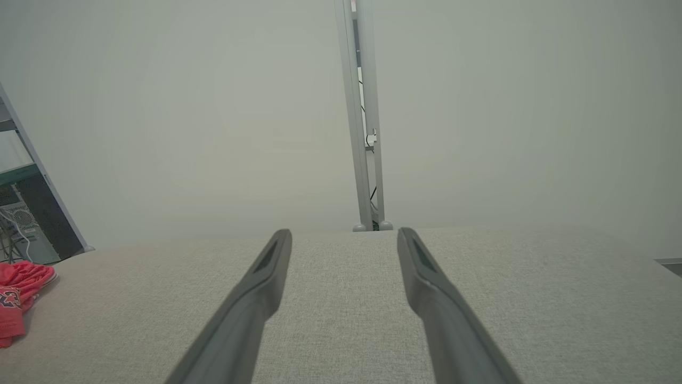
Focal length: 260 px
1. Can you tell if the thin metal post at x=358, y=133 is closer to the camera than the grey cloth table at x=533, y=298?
no
